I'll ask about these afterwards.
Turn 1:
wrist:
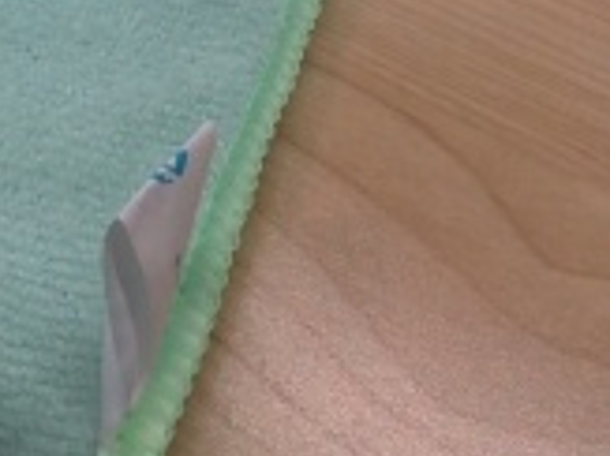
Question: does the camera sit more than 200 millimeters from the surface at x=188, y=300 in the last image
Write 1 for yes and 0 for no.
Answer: 0

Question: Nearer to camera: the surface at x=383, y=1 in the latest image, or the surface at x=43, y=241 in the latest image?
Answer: The surface at x=43, y=241 in the latest image

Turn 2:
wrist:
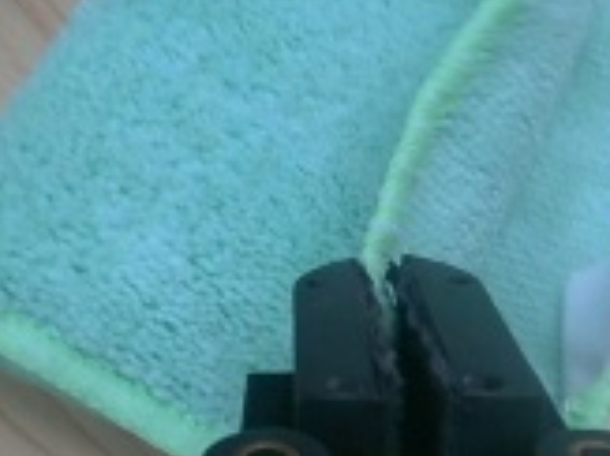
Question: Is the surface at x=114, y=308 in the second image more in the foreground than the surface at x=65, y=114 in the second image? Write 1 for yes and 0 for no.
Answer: 1

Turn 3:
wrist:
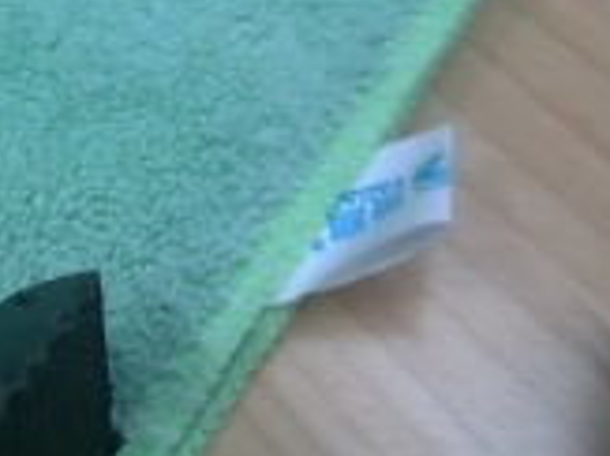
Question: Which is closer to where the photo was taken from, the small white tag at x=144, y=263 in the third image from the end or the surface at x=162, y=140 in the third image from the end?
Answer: The small white tag at x=144, y=263 in the third image from the end

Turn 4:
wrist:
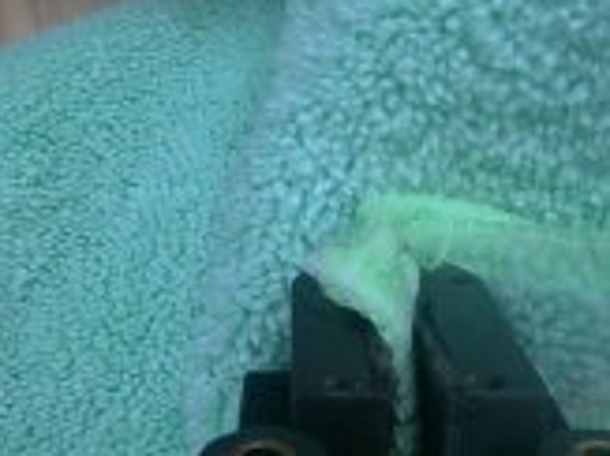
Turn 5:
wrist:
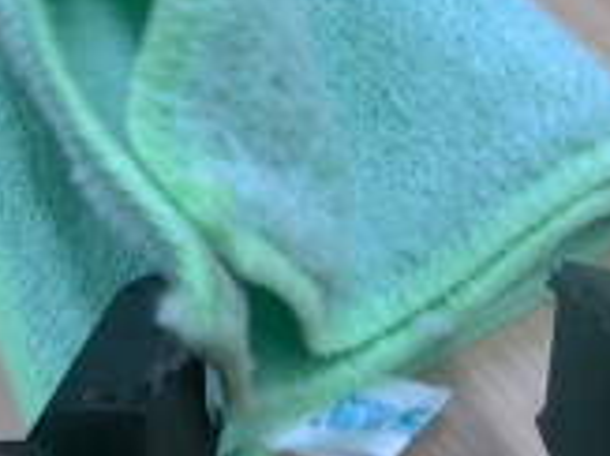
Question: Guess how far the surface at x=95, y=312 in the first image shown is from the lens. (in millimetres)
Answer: 94 millimeters

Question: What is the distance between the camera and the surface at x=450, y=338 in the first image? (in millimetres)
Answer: 103 millimeters

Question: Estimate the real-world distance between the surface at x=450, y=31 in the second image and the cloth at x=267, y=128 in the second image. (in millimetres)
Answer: 43 millimeters

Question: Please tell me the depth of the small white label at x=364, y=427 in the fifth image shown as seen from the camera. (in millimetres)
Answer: 137 millimeters

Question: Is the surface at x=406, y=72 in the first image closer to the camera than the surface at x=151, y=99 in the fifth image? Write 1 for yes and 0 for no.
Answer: 0

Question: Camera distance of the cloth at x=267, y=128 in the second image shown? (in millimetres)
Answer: 161 millimeters

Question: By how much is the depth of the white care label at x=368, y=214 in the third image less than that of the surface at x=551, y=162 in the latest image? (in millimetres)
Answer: 38 millimeters

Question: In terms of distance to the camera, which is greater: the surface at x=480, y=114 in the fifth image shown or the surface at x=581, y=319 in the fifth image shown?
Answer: The surface at x=480, y=114 in the fifth image shown

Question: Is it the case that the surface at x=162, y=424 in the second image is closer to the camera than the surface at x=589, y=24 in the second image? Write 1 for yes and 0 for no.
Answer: 1

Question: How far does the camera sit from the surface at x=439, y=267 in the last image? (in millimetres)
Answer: 136 millimeters

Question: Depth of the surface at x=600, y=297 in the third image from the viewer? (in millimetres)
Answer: 112 millimeters

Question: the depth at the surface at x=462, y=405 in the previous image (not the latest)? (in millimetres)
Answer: 71 millimeters

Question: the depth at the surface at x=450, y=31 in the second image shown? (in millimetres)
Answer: 168 millimeters

